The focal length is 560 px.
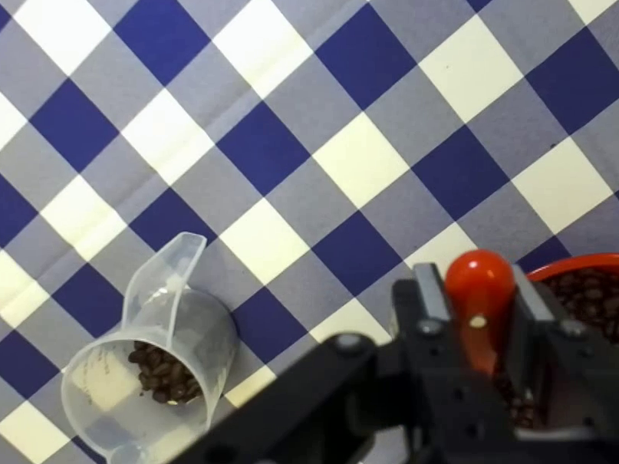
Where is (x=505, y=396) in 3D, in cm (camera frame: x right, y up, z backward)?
(12.0, -10.1, -33.5)

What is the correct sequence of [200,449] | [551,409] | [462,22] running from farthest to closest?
[462,22] > [551,409] > [200,449]

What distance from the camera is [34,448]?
0.451 m

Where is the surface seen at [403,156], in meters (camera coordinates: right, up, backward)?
(0.055, 0.045, -0.329)

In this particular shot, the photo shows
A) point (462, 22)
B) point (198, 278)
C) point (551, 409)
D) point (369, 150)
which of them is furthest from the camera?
point (198, 278)

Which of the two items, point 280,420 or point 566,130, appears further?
point 566,130

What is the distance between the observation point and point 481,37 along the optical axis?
0.302m

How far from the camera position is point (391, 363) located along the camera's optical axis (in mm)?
121

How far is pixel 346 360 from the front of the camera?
11.2cm

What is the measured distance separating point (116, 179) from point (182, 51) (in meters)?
0.092

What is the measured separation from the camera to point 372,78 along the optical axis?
0.319 meters

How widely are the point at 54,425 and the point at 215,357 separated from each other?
186 millimetres

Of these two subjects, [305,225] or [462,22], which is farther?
[305,225]

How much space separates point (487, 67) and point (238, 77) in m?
0.142

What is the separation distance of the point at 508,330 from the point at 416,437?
0.059 metres

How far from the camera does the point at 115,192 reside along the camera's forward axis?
1.217ft

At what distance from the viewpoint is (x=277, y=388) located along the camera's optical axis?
4.10 inches

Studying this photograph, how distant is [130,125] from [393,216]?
0.169 meters

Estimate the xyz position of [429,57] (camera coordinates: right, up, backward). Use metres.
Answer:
(0.067, 0.098, -0.310)

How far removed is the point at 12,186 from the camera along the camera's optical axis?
38.5 cm

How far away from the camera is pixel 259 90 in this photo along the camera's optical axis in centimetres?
33.4

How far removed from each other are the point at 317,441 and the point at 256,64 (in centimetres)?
26.6

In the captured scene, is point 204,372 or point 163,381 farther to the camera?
point 163,381
